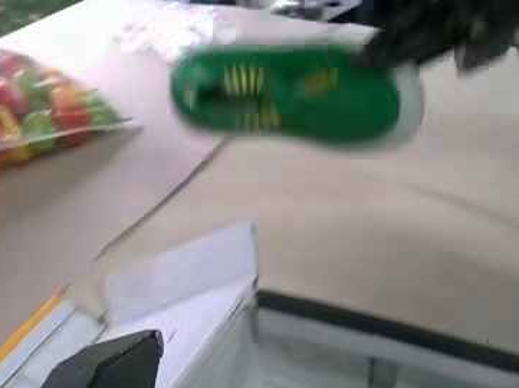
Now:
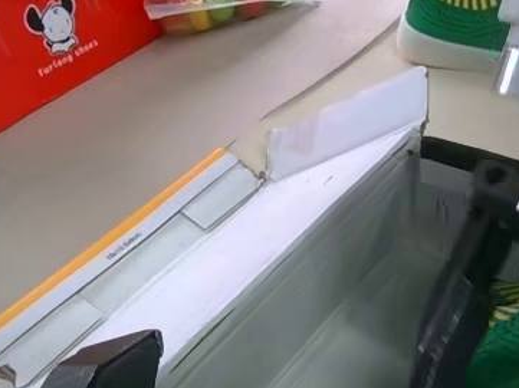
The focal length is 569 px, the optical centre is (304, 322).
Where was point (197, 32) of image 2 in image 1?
[17, 163]
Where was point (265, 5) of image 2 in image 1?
[87, 132]
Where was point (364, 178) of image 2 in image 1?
[207, 340]
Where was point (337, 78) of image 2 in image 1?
[168, 206]
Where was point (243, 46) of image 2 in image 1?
[68, 177]
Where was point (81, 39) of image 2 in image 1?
out of view
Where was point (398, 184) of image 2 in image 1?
[241, 335]
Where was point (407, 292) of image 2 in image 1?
out of view
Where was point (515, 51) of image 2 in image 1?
moved
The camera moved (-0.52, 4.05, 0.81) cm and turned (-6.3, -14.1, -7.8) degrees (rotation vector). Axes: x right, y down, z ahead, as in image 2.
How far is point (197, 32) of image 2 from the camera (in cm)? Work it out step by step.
Match in image 1: (17, 163)
Lens distortion: too large to triangulate
Depth by eye ≈ 48.1 cm
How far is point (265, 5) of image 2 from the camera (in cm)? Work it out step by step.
Match in image 1: (87, 132)
Lens distortion: too large to triangulate
Depth by eye ≈ 48.1 cm
